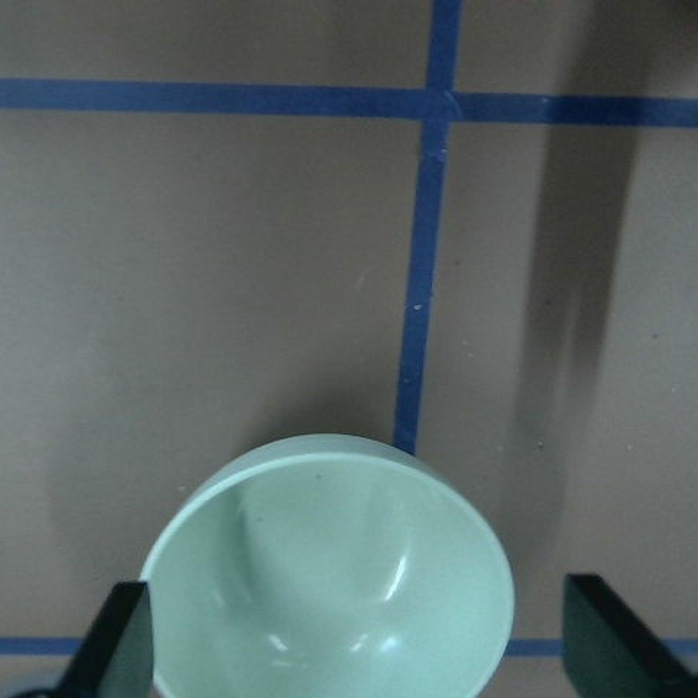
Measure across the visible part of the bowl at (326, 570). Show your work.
Physical size ≈ 12.3 cm
Edge pixels: (144, 566), (508, 566)
Size in the image = 508 − 144 = 364 px
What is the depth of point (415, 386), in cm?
27.1
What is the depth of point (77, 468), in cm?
28.1
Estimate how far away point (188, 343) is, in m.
0.264
